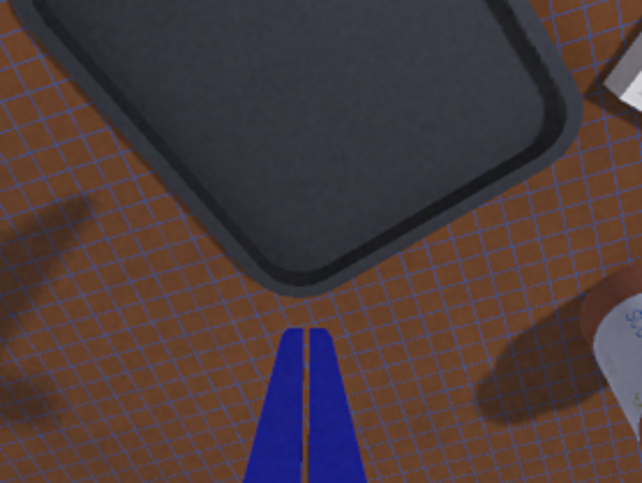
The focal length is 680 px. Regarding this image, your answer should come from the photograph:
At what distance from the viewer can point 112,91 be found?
208 mm

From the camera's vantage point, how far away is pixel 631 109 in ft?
0.723

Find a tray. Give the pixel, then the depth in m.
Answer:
(301, 15), 0.200 m

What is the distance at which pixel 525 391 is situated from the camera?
28.7 cm

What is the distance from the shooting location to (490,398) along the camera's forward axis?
28.9 centimetres

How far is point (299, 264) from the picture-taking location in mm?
250

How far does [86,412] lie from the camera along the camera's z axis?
11.53 inches
